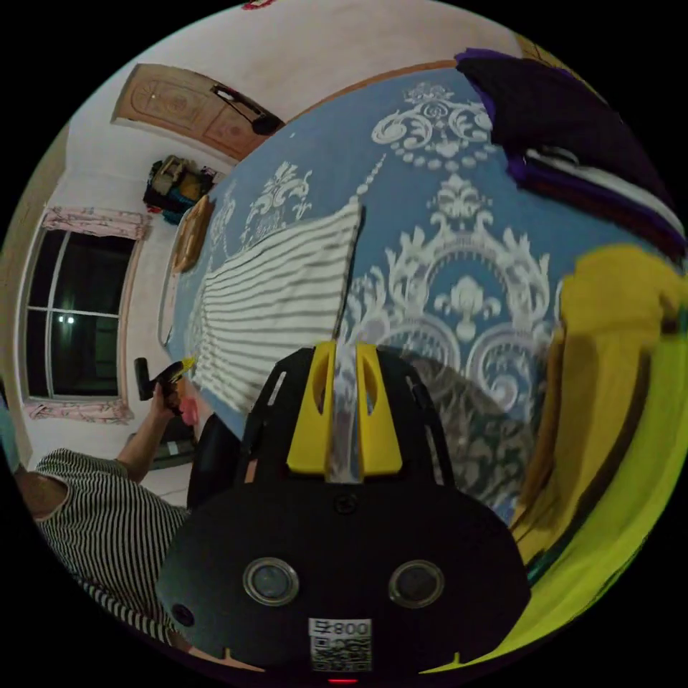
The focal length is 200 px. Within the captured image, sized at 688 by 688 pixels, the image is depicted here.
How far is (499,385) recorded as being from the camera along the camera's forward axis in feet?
0.744

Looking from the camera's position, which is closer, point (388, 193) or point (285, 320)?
point (388, 193)

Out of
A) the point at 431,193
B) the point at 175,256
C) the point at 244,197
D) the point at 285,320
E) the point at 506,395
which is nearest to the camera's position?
the point at 506,395

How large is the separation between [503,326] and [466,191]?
0.239 m

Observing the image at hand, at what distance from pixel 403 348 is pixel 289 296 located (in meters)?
0.293

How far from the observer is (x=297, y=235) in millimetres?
453

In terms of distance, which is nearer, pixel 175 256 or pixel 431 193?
pixel 431 193

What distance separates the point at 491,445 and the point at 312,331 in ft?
1.224

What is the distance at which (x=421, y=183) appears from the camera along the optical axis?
288mm

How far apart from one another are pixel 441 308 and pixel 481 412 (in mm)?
162

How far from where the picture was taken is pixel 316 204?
0.439 metres

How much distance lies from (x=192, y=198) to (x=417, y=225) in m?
4.677

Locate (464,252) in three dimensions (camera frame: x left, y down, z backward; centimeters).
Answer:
(-18.0, -15.1, -25.3)

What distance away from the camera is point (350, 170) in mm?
383

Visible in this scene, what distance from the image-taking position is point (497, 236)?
0.731 ft

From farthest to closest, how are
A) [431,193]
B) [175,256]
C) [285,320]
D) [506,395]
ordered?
[175,256], [285,320], [431,193], [506,395]

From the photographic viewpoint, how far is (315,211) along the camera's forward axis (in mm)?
440

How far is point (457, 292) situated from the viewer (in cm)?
26.3

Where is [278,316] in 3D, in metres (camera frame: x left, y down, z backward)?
(0.164, -0.087, -0.469)

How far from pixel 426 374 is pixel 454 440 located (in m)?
0.109

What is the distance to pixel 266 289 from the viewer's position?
0.506 m

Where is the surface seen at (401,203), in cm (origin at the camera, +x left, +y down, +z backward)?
(-10.5, -27.8, -31.1)
